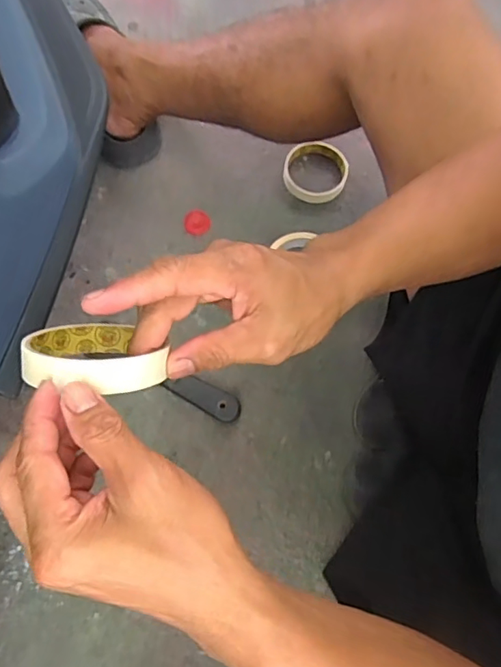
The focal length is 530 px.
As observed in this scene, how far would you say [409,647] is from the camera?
0.934 ft

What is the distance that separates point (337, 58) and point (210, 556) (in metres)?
0.454

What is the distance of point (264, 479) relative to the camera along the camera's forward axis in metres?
0.588

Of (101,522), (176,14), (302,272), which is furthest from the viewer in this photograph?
(176,14)

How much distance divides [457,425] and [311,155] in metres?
0.402

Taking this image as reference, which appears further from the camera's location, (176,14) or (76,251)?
(176,14)

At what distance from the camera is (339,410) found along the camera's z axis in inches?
24.72

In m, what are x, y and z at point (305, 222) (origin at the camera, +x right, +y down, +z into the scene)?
(0.073, -0.147, 0.707)

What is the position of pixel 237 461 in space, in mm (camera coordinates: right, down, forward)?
(-15, 146, 597)

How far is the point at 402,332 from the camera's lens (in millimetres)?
578

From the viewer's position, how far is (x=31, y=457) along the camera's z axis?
234 mm

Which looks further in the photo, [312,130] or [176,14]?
[176,14]

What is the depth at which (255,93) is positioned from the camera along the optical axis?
1.825 feet

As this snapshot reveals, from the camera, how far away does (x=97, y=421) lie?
0.248m

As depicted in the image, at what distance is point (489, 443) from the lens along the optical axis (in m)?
0.386

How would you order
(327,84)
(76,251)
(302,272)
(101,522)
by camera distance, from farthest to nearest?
(76,251) → (327,84) → (302,272) → (101,522)

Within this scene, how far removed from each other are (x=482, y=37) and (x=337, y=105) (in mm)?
144

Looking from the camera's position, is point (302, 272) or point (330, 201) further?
point (330, 201)

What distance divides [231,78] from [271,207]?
18.1 cm

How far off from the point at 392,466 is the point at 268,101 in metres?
0.407

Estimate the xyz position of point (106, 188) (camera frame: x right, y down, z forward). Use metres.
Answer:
(-0.191, -0.194, 0.708)

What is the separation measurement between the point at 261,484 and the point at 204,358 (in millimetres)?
323

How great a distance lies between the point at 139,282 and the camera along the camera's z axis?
262 millimetres
